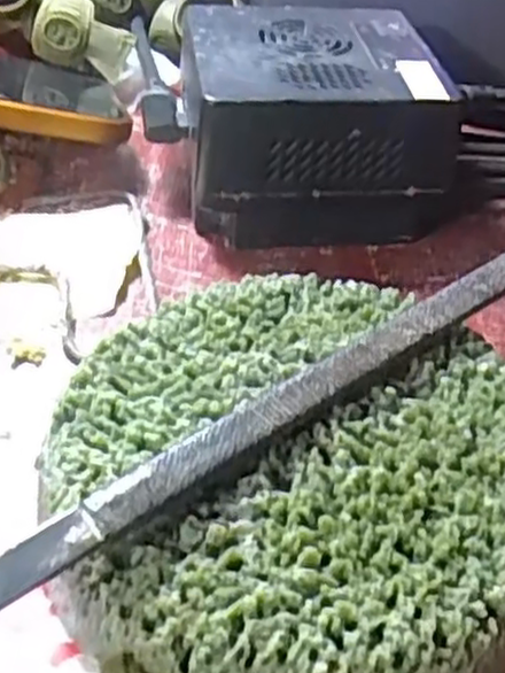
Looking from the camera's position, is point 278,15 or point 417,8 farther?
point 417,8

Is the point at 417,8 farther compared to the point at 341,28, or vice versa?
the point at 417,8

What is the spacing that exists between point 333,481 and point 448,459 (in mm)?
24

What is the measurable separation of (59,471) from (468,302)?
0.097m

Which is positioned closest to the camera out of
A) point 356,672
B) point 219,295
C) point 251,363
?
point 356,672

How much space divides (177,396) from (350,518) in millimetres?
44

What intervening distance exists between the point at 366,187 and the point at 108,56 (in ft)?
0.406

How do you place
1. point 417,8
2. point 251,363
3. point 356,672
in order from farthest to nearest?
point 417,8
point 251,363
point 356,672

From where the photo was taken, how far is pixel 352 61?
25.1 cm

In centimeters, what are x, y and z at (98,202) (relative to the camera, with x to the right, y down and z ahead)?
(-4.9, -4.3, 27.1)

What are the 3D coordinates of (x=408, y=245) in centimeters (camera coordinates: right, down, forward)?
(4.9, -2.8, 26.2)

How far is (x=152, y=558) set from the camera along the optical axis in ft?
0.495

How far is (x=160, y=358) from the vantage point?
185 mm

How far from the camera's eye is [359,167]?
24.3cm

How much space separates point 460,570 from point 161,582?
0.170 ft

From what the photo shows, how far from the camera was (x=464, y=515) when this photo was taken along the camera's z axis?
0.159 meters

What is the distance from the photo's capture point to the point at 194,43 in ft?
0.836

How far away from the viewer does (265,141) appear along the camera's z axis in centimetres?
23.4

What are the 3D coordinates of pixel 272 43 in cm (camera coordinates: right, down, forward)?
(0.6, -9.1, 25.7)

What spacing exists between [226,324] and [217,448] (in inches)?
1.61

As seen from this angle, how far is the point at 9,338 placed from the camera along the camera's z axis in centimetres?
22.1

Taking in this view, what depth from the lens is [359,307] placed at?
20.4 centimetres

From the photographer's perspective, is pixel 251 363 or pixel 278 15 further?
pixel 278 15
